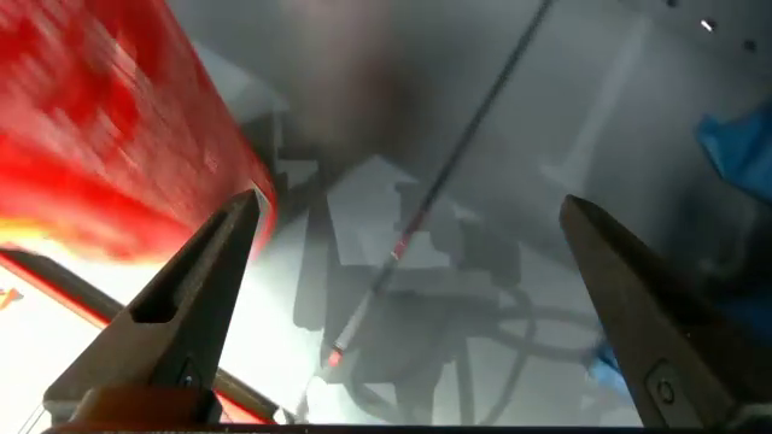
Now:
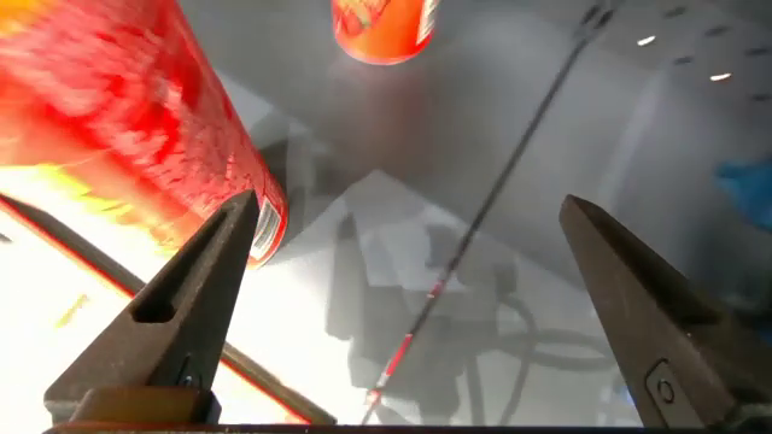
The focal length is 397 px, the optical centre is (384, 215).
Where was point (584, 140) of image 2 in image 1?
[560, 92]
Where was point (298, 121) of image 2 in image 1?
[236, 68]
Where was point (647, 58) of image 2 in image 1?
[631, 0]
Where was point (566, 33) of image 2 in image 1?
out of view
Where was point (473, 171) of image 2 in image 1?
[437, 127]
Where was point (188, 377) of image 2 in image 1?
on the gripper
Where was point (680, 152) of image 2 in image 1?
[662, 106]
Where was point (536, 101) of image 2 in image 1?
[508, 48]
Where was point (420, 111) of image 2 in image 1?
[378, 58]
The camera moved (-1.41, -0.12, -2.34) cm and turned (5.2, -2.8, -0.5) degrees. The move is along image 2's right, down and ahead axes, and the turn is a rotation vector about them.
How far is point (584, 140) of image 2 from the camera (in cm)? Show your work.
Match in image 1: (560, 92)
Lens distortion: small
Corrected for the turn = (560, 92) rotated by (-5.2, 2.8, 0.5) degrees = (580, 130)
Shift in y = 130 - 140 = -10 px
Pixels from centre = 130 - 215 = -85 px
Depth = (focal length · move down - pixels from centre · move ahead) / shift = (397 · (-0.12) - (-85) · (-2.34)) / (-10) = (-47.64 - 198.9) / (-10) = -246.54 / (-10) = 24.7 cm
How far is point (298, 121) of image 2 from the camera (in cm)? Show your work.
Match in image 1: (236, 68)
Lens distortion: small
Corrected for the turn = (236, 68) rotated by (-5.2, 2.8, 0.5) degrees = (263, 109)
Shift in x = 263 - 298 = -35 px
Pixels from centre = 263 - 384 = -121 px
Depth = (focal length · move right - pixels from centre · move ahead) / shift = (397 · (-1.41) - (-121) · (-2.34)) / (-35) = (-559.77 - 283.14) / (-35) = -842.91 / (-35) = 24.1 cm
